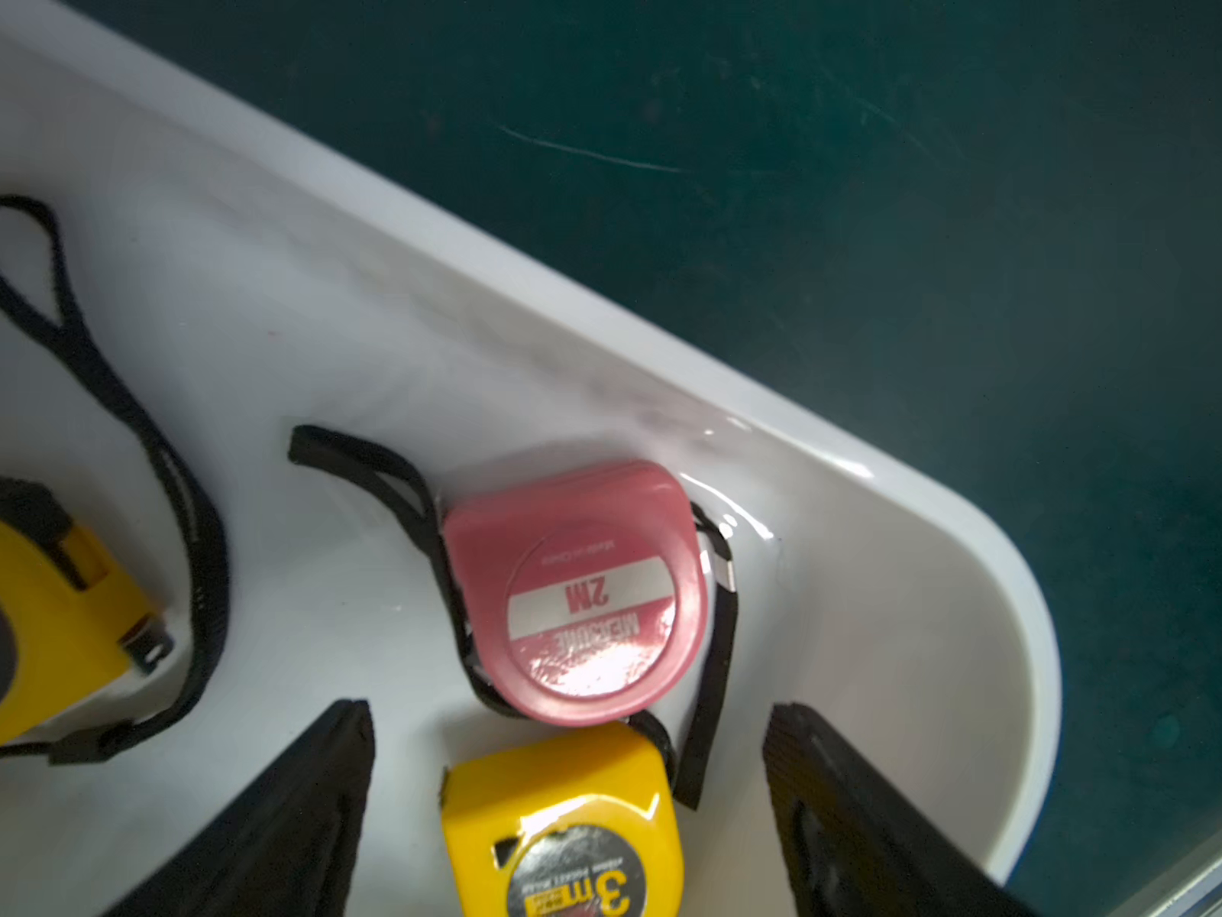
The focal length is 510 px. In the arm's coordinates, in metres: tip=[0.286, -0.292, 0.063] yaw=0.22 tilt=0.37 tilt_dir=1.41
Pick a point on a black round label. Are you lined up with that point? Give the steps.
Black round label: pixel (577, 876)
Spot straight below the gripper: (555, 649)
Offset right in the picture ≈ 0.005 m
Offset up in the picture ≈ -0.056 m
Picture right, in the arm's axes = (cos(yaw), sin(yaw)) = (cos(0.22), sin(0.22)) = (0.976, 0.218)
Picture up, in the arm's axes = (-sin(yaw), cos(yaw)) = (-0.218, 0.976)
Move = offset right * picture right + offset up * picture up = 0.005 * (0.976, 0.218) + (-0.056) * (-0.218, 0.976) = (0.017, -0.054) m
Goal = tip + move = (0.286, -0.292) + (0.017, -0.054) = (0.303, -0.346) m
Distance to move = sqrt(0.017^2 + (-0.054)^2) = 0.057 m
Lined up (within 0.02 m)? 0.057 >= 0.02, so no
